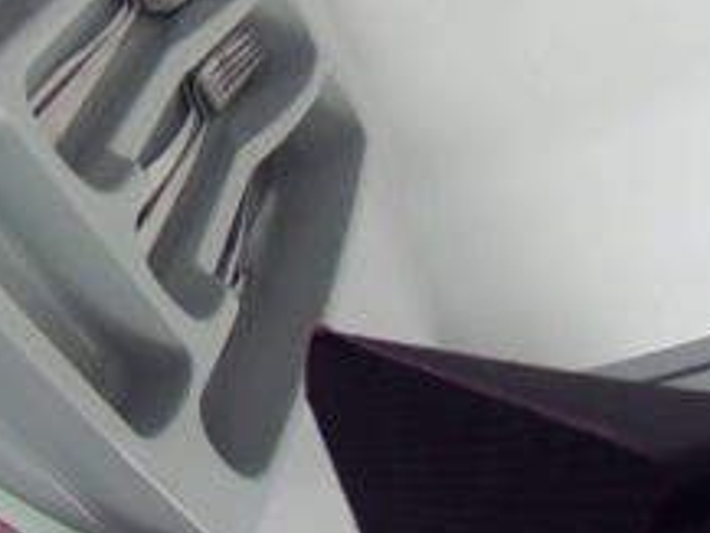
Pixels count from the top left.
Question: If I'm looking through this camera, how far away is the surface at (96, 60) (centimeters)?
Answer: I'd say 30.5 cm.

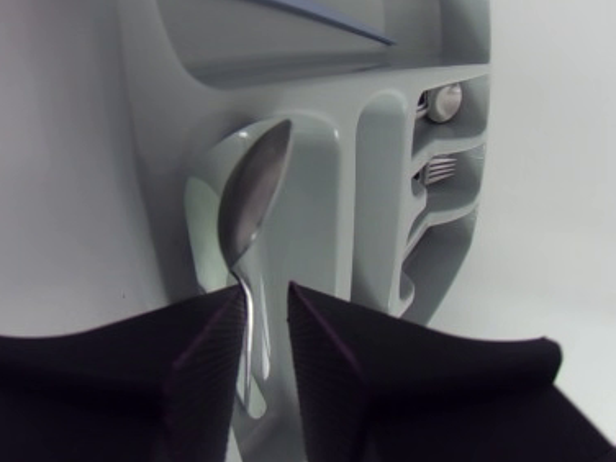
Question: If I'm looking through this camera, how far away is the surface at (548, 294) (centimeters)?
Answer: I'd say 60.9 cm.

